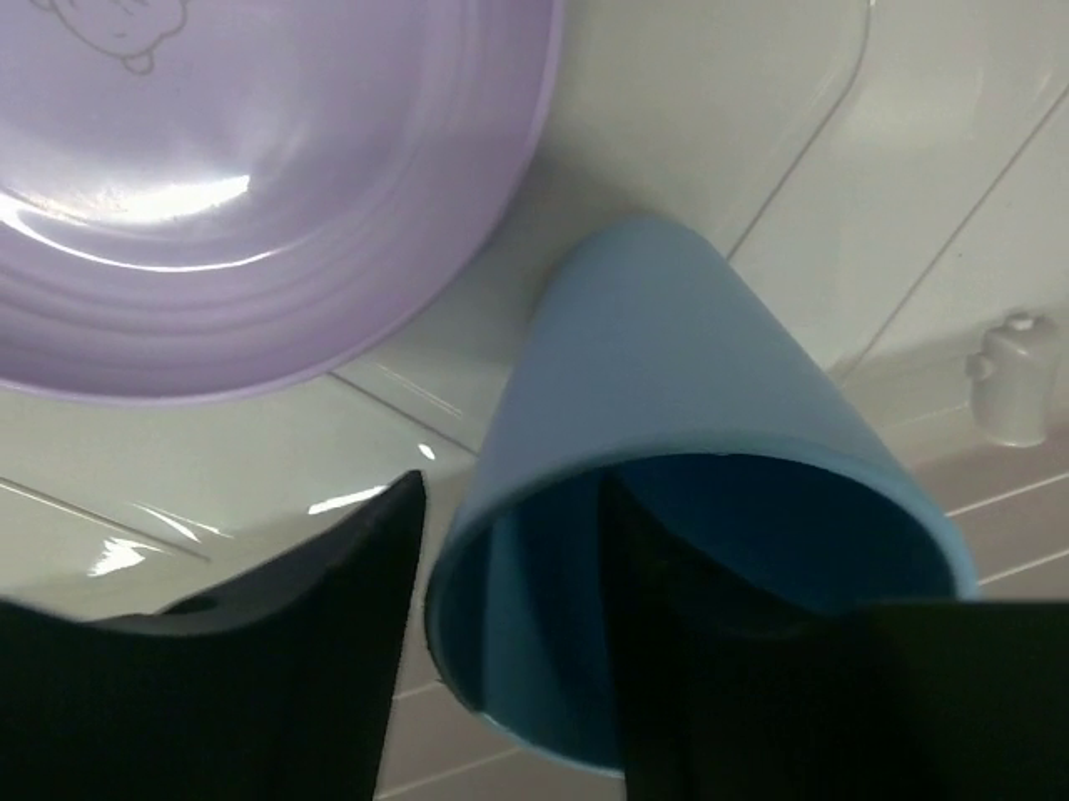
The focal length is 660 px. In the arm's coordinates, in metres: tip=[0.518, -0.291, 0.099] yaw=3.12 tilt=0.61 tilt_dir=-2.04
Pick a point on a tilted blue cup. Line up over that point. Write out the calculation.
Tilted blue cup: pixel (668, 384)
Where the gripper would land: (451, 382)
Gap right in the image ≈ 0.019 m
Gap up in the image ≈ 0.032 m
Image right, in the arm's axes = (cos(yaw), sin(yaw)) = (cos(3.12), sin(3.12)) = (-1.000, 0.022)
Image up, in the arm's axes = (-sin(yaw), cos(yaw)) = (-0.022, -1.000)
Move = gap right · image right + gap up · image up = 0.019 · (-1.000, 0.022) + 0.032 · (-0.022, -1.000) = (-0.020, -0.032) m
New position = tip + move = (0.518, -0.291) + (-0.020, -0.032) = (0.498, -0.323) m
Distance to move = √((-0.020)² + (-0.032)²) = 0.038 m
Lined up to begin with (within 0.02 m)? 0.038 ≥ 0.02, so no
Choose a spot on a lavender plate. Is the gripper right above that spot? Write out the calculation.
Lavender plate: pixel (251, 167)
Where the gripper would land: (451, 382)
Gap right in the image ≈ -0.053 m
Gap up in the image ≈ 0.067 m
Image right, in the arm's axes = (cos(yaw), sin(yaw)) = (cos(3.12), sin(3.12)) = (-1.000, 0.022)
Image up, in the arm's axes = (-sin(yaw), cos(yaw)) = (-0.022, -1.000)
Move = gap right · image right + gap up · image up = -0.053 · (-1.000, 0.022) + 0.067 · (-0.022, -1.000) = (0.052, -0.068) m
New position = tip + move = (0.518, -0.291) + (0.052, -0.068) = (0.570, -0.359) m
Distance to move = √(0.052² + (-0.068)²) = 0.086 m
Lined up (within 0.02 m)? 0.086 ≥ 0.02, so no
